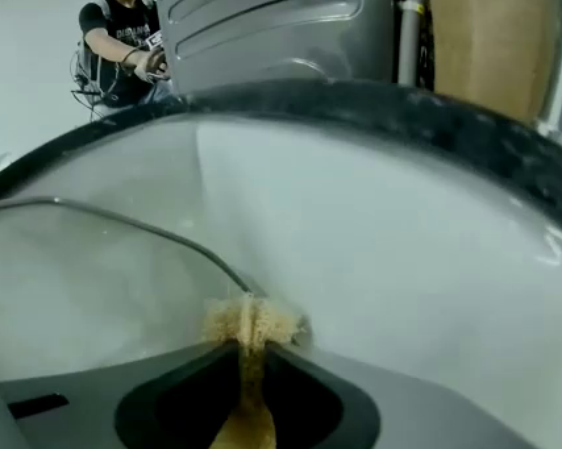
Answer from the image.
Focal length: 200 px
Of the spot at (144, 196) and the spot at (271, 161), the one farther from the camera is the spot at (144, 196).
Measured point to point, the spot at (158, 111) and the spot at (144, 196) are 65 millimeters apart.
A string stretched from the spot at (75, 235) to the spot at (271, 161) would measure 138 millimeters.
The additional distance from the camera to the spot at (215, 199), beyond the spot at (274, 187), is 42 millimeters.
The distance of the spot at (215, 199) from the spot at (274, 187) is about 63 millimeters.
In this image, the depth of the spot at (241, 158) is roughly 118 millimeters.
The camera sees the spot at (158, 111) at a depth of 121 millimeters.
Looking through the camera, the spot at (75, 235) is about 93 millimeters away.
